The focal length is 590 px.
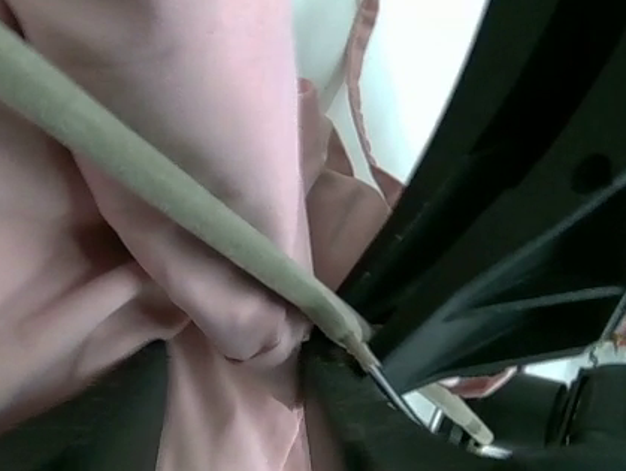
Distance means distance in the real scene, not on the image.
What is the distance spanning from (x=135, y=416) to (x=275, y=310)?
3.7cm

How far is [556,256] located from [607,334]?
31mm

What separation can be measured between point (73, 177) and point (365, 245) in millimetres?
105

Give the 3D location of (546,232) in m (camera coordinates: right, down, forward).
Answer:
(0.051, 0.000, 0.134)

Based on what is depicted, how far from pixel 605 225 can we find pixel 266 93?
95 mm

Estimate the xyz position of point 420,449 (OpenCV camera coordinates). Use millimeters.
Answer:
(14, 29, 78)

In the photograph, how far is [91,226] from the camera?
0.357 feet

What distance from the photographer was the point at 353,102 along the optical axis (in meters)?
0.26

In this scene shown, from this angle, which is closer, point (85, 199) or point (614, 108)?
point (85, 199)

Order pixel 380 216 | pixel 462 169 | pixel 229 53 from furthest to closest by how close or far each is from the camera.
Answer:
pixel 380 216
pixel 462 169
pixel 229 53

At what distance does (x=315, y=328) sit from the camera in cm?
14.2

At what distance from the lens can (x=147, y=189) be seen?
0.09 m

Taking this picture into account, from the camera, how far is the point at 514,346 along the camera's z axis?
0.17 meters

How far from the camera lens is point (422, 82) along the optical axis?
327mm

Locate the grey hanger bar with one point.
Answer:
[72, 115]

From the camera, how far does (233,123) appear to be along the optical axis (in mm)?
100

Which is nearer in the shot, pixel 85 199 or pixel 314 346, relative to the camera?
pixel 85 199

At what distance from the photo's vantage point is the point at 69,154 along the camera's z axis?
100 mm
